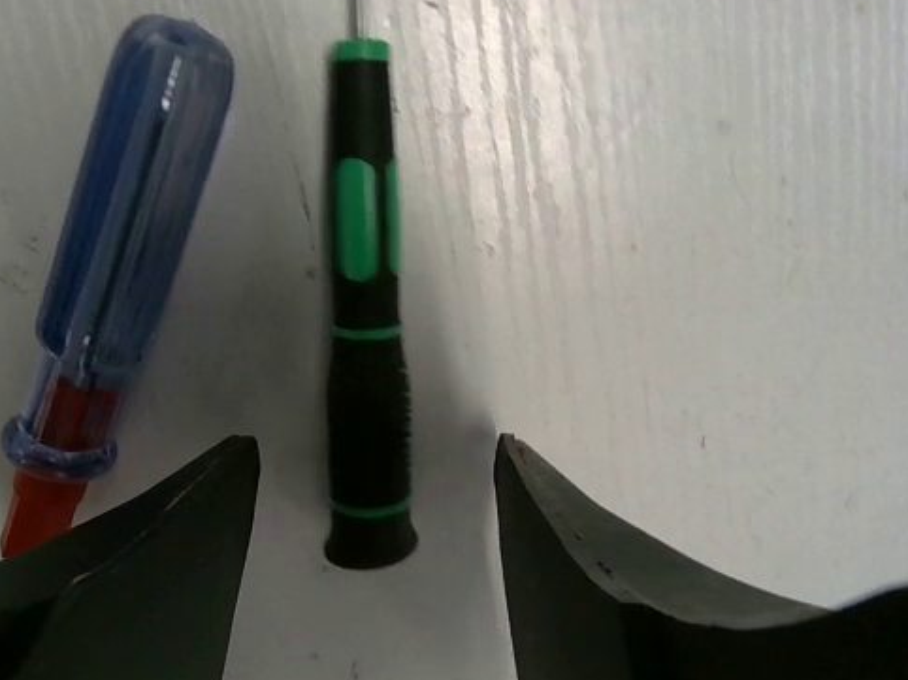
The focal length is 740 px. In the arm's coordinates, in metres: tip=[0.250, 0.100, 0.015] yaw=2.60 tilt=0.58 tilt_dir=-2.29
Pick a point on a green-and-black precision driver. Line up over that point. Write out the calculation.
Green-and-black precision driver: at (373, 535)
Where the gripper would land: (374, 454)
Error right in the picture ~ 0.000 m
Error up in the picture ~ -0.017 m
Picture right, in the arm's axes = (cos(yaw), sin(yaw)) = (cos(2.60), sin(2.60)) = (-0.857, 0.516)
Picture up, in the arm's axes = (-sin(yaw), cos(yaw)) = (-0.516, -0.857)
Move = error right * picture right + error up * picture up = 0.000 * (-0.857, 0.516) + (-0.017) * (-0.516, -0.857) = (0.009, 0.015) m
Target = tip + move = (0.250, 0.100) + (0.009, 0.015) = (0.259, 0.115) m
Length of the move = sqrt(0.009**2 + 0.015**2) = 0.017 m
Lined up already (within 0.02 m)? 0.017 < 0.02, so yes
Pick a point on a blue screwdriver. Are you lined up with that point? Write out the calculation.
Blue screwdriver: at (168, 83)
Where the gripper would land: (374, 454)
Error right in the picture ~ -0.033 m
Error up in the picture ~ 0.069 m
Picture right, in the arm's axes = (cos(yaw), sin(yaw)) = (cos(2.60), sin(2.60)) = (-0.857, 0.516)
Picture up, in the arm's axes = (-sin(yaw), cos(yaw)) = (-0.516, -0.857)
Move = error right * picture right + error up * picture up = -0.033 * (-0.857, 0.516) + 0.069 * (-0.516, -0.857) = (-0.007, -0.076) m
Target = tip + move = (0.250, 0.100) + (-0.007, -0.076) = (0.243, 0.024) m
Length of the move = sqrt((-0.007)**2 + (-0.076)**2) = 0.076 m
Lined up (within 0.02 m)? 0.076 >= 0.02, so no
